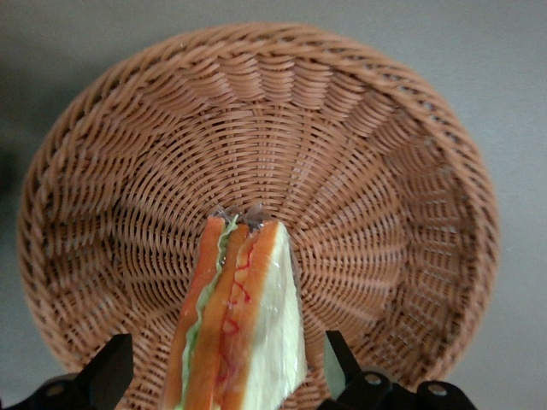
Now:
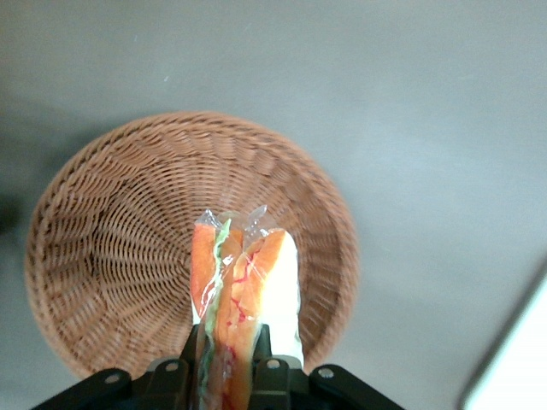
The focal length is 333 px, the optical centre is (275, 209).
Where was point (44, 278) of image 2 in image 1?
[45, 271]
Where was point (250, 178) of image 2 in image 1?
[340, 139]
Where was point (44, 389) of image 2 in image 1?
hidden
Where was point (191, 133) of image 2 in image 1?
[265, 63]
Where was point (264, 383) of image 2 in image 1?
on the gripper
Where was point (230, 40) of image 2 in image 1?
out of view
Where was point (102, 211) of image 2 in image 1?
[126, 178]
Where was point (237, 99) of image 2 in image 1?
[327, 19]
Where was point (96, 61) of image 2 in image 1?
out of view
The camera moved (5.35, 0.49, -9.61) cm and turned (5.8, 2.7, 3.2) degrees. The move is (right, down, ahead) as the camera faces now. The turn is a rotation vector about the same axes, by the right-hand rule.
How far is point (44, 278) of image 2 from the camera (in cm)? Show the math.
Same point in image 1: (45, 271)
Lens distortion: small
With the camera's turn undone = (45, 271) rotated by (-5.8, -2.7, -3.2) degrees = (19, 324)
Parallax in y = 324 - 278 = 46 px
Pixels from centre = 324 - 209 = 115 px
Depth = (focal length · move down - pixels from centre · move ahead) / parallax = (333 · 0.49 - 115 · (-9.61)) / 46 = (163.17 - (-1105.15)) / 46 = 1268.32 / 46 = 27.6 cm
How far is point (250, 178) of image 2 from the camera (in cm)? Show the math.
Same point in image 1: (340, 139)
Lens distortion: small
With the camera's turn undone = (340, 139) rotated by (-5.8, -2.7, -3.2) degrees = (320, 171)
Parallax in x = 320 - 250 = 70 px
Pixels from centre = 320 - 275 = 45 px
Depth = (focal length · move right - pixels from centre · move ahead) / parallax = (333 · 5.35 - 45 · (-9.61)) / 70 = (1781.55 - (-432.45)) / 70 = 2214 / 70 = 31.6 cm
